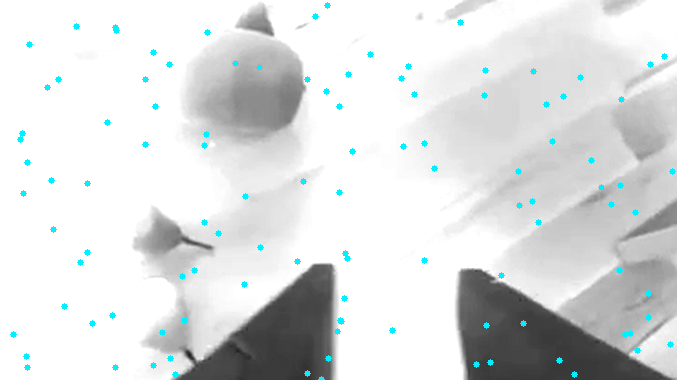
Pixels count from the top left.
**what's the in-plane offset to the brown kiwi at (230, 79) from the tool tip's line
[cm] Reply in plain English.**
6.1 cm to the left and 1.2 cm up to line up with the brown kiwi at (230, 79).

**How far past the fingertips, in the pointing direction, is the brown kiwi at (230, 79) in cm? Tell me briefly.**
Roughly 17.8 cm ahead of the tips.

